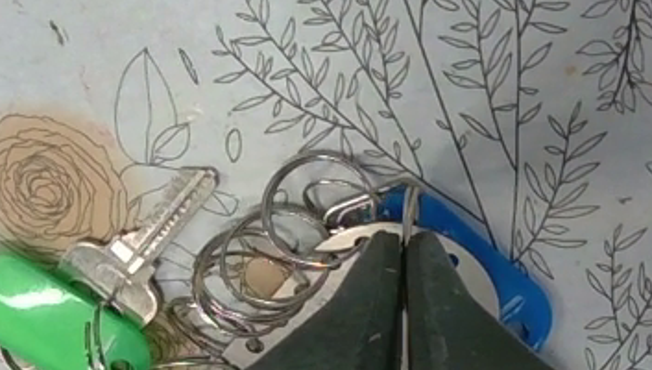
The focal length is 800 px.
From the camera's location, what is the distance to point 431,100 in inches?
6.22

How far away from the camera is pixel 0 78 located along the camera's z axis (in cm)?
17.7

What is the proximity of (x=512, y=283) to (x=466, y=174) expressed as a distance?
0.026m

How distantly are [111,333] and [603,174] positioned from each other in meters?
0.115

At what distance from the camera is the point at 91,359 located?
190 millimetres

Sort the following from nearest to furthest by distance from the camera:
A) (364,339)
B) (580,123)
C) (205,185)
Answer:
(364,339)
(580,123)
(205,185)

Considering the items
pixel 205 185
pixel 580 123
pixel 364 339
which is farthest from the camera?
pixel 205 185

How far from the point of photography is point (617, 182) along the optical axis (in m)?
0.156

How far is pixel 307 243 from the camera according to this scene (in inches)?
7.02

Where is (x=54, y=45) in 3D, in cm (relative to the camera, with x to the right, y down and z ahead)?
(-5.6, -2.9, 17.1)

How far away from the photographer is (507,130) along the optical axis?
0.157m

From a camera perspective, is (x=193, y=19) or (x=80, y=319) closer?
(x=193, y=19)

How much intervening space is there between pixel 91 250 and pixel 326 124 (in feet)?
0.214

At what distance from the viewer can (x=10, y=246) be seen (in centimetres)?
19.7

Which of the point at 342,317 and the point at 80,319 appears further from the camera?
the point at 80,319

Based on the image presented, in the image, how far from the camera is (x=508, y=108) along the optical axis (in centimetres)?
15.5

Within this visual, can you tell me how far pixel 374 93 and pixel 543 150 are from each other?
3.6 cm

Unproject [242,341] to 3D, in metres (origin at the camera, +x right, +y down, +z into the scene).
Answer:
(-0.019, 0.037, 0.193)

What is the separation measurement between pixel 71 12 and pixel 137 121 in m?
0.026

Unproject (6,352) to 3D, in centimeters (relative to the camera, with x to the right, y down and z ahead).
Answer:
(-7.8, 4.1, 20.7)

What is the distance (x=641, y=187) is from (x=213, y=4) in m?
0.093

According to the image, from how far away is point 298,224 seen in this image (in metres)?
0.177

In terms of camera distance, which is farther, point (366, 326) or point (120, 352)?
point (120, 352)
